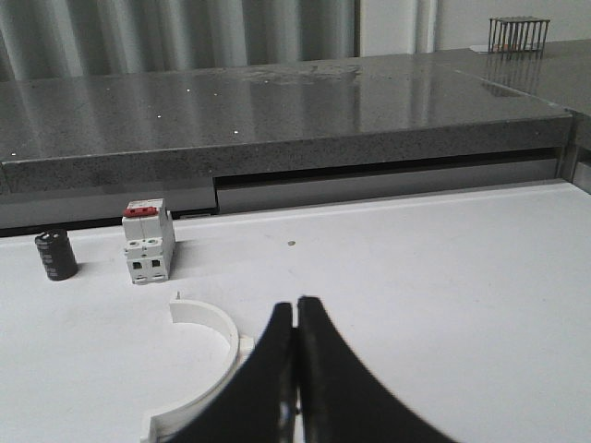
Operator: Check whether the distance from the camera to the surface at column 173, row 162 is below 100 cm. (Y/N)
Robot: Y
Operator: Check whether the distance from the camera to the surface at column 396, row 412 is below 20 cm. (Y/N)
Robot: Y
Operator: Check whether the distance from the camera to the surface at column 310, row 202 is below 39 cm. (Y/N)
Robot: N
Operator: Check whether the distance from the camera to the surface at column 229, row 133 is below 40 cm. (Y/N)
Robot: N
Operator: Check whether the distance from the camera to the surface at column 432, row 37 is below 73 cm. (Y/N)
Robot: N
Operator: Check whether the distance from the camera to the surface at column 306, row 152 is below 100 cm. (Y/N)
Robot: Y
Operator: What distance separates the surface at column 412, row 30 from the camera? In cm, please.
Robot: 108.6
